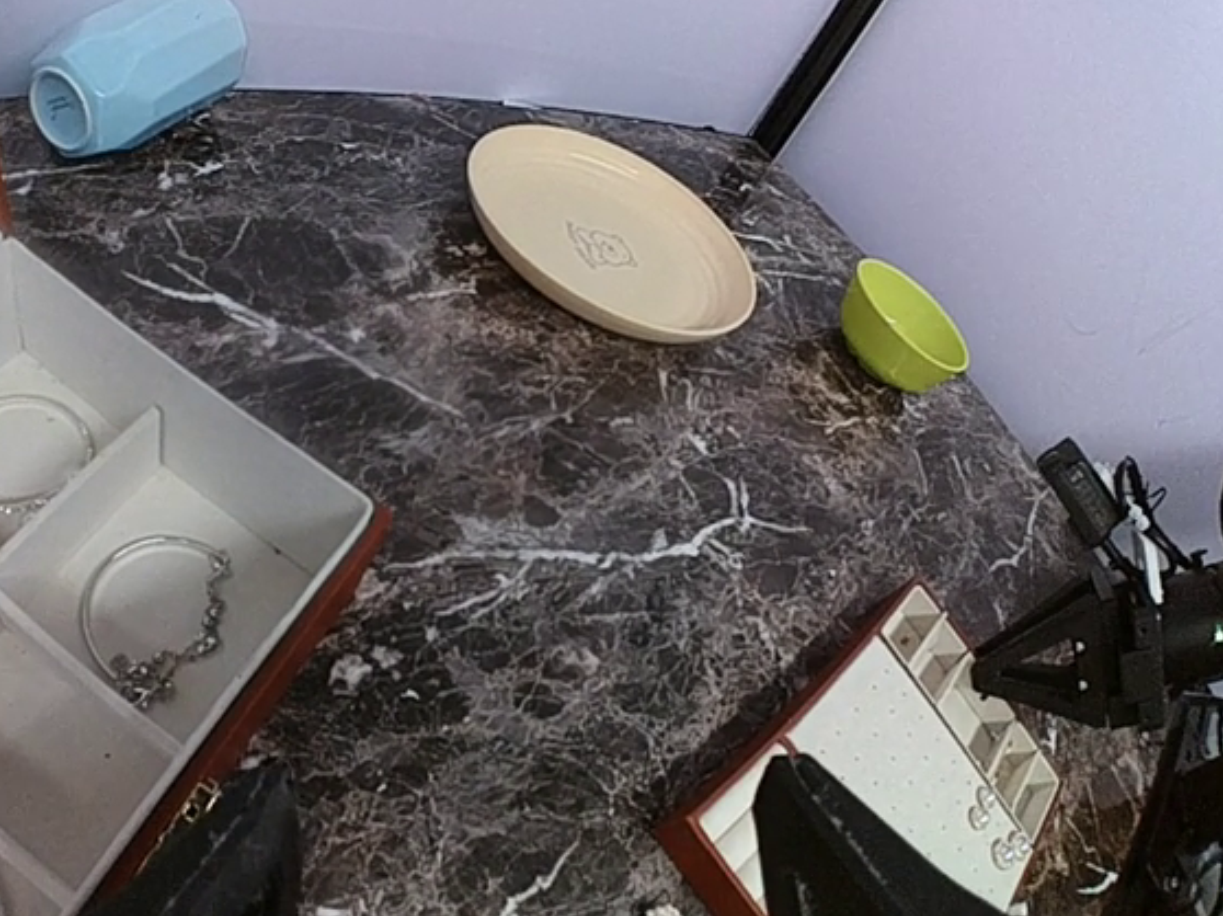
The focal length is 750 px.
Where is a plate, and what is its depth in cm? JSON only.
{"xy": [588, 218], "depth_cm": 48.2}
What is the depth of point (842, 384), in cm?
49.1
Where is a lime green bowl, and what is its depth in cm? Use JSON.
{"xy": [886, 342], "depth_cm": 47.6}
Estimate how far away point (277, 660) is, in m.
0.179
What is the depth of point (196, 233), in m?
0.344
